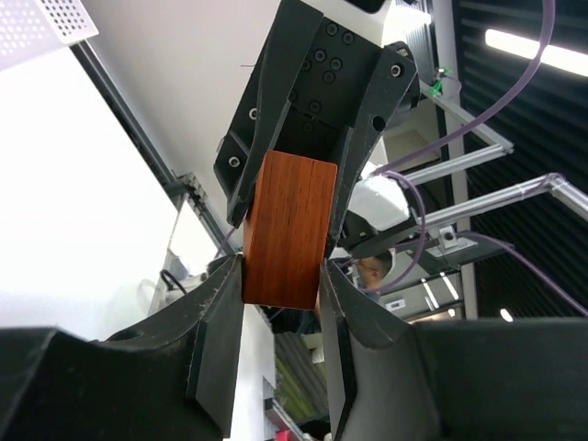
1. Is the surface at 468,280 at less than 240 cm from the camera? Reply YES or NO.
NO
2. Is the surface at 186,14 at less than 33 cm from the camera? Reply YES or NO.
NO
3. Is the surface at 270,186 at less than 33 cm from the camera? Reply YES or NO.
YES
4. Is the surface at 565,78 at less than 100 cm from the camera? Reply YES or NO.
NO
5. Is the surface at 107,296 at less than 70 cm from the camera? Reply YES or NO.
YES
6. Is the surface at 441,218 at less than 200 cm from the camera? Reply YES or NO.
YES
